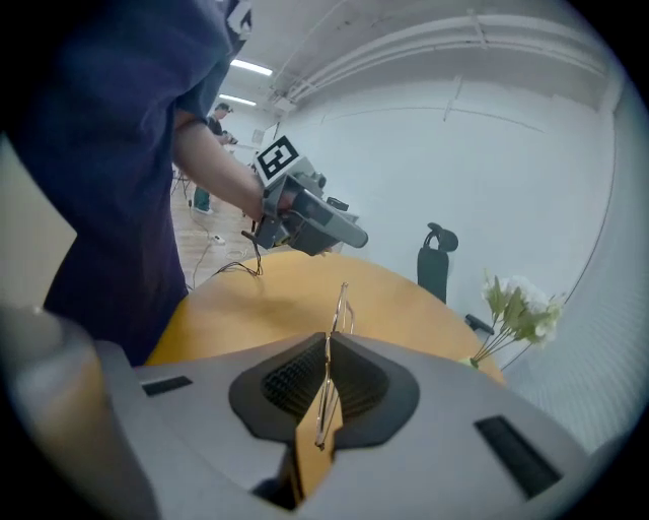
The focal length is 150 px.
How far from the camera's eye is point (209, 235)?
2.060 meters

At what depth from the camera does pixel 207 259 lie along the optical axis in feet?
5.338

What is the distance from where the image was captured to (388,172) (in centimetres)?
143.7

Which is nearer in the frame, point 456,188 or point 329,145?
point 456,188

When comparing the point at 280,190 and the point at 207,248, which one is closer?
the point at 280,190

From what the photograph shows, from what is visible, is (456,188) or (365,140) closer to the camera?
(456,188)

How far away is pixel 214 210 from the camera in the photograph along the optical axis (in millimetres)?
2837

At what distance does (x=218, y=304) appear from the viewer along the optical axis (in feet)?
0.956

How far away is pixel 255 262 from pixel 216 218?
298.4 centimetres

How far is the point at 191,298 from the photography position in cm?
27.2

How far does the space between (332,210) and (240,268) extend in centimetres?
36.2

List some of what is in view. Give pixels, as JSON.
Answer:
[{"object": "thin wire glasses", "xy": [344, 301]}]

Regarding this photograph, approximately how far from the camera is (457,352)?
36.6cm

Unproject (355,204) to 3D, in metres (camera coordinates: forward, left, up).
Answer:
(1.859, -0.343, 0.702)

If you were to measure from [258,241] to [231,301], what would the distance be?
19.2 cm

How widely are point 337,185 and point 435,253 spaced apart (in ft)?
5.688

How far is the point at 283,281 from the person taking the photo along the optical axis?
16.93 inches

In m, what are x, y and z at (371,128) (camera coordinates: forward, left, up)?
(1.548, -0.547, 1.662)
